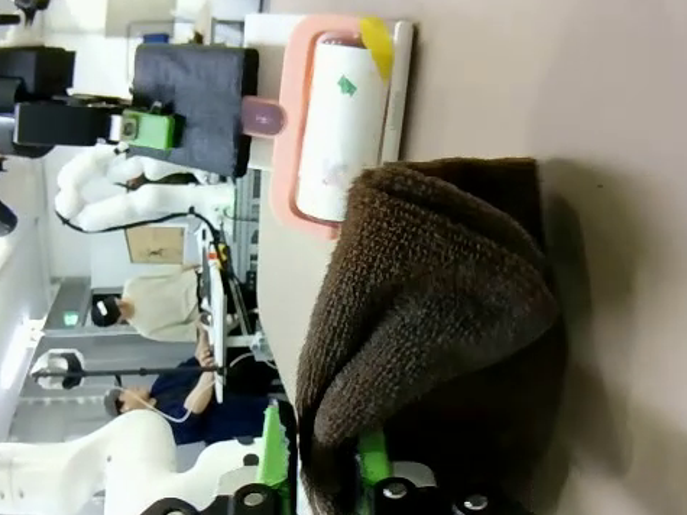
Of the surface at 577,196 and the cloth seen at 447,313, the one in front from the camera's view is the cloth seen at 447,313.
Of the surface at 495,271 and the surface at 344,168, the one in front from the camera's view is the surface at 495,271.
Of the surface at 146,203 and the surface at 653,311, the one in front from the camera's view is the surface at 653,311.
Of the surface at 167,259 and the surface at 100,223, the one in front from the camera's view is the surface at 100,223.
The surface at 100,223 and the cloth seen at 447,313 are 197 cm apart.
